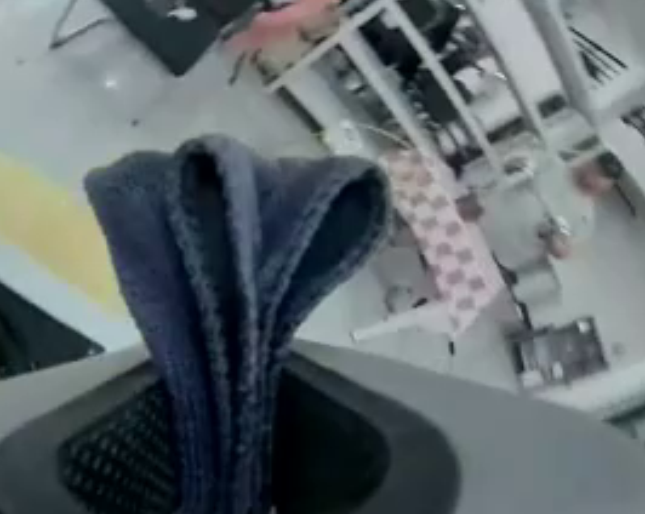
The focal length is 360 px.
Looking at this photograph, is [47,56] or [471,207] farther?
[471,207]

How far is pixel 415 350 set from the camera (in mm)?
2815

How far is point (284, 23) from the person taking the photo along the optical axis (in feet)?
6.138

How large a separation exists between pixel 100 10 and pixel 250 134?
1066mm

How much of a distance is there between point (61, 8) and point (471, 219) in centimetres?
224.7

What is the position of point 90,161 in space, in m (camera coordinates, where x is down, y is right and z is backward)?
(-0.310, -0.810, -1.082)

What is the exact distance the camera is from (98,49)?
3.938 feet

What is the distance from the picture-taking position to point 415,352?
278.7 centimetres

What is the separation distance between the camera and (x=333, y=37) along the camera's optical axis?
207.4 centimetres

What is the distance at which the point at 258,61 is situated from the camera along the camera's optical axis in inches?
93.10

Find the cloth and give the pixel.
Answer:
(236,253)

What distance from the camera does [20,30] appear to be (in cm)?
89.1

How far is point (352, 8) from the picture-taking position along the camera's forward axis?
249.4 centimetres

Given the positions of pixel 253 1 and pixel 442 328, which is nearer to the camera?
pixel 253 1

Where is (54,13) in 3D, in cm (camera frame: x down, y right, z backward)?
(-100.0, -111.3, -103.0)

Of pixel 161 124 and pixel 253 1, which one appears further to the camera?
pixel 161 124

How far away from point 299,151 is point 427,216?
97.9cm

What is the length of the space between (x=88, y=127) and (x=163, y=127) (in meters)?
0.382
